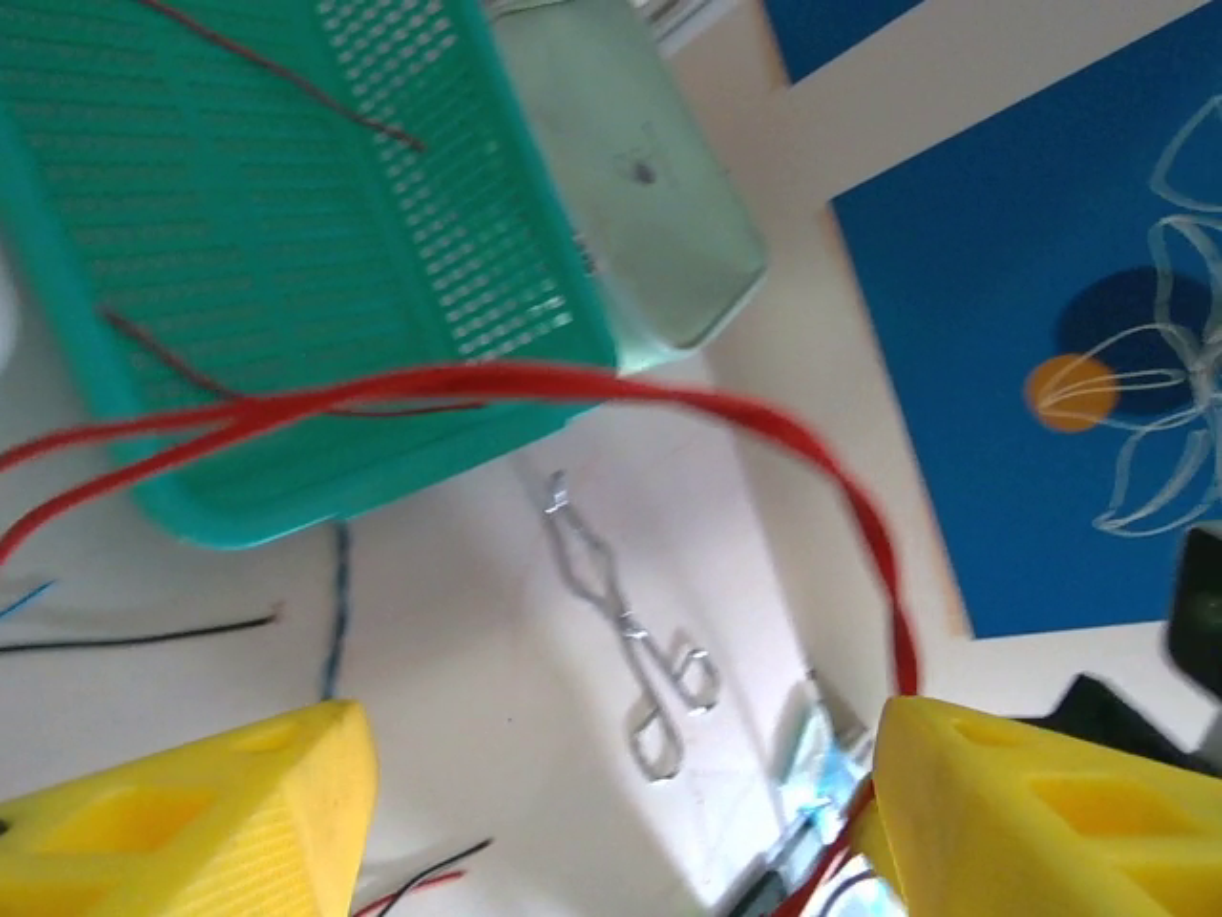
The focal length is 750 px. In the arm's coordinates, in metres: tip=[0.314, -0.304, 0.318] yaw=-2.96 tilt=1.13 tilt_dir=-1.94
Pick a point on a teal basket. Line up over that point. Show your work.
Teal basket: at (285, 507)
Where the gripper would land: (39, 784)
Gap right in the picture ≈ 0.028 m
Gap up in the picture ≈ 0.089 m
Picture right, in the arm's axes = (cos(yaw), sin(yaw)) = (cos(-2.96), sin(-2.96)) = (-0.984, -0.181)
Picture up, in the arm's axes = (-sin(yaw), cos(yaw)) = (0.181, -0.984)
Move = gap right × picture right + gap up × picture up = 0.028 × (-0.984, -0.181) + 0.089 × (0.181, -0.984) = (-0.011, -0.093) m
Goal = tip + move = (0.314, -0.304) + (-0.011, -0.093) = (0.303, -0.397) m
Length of the move = √((-0.011)² + (-0.093)²) = 0.094 m
Lined up before the move (within 0.02 m)? 0.094 ≥ 0.02, so no
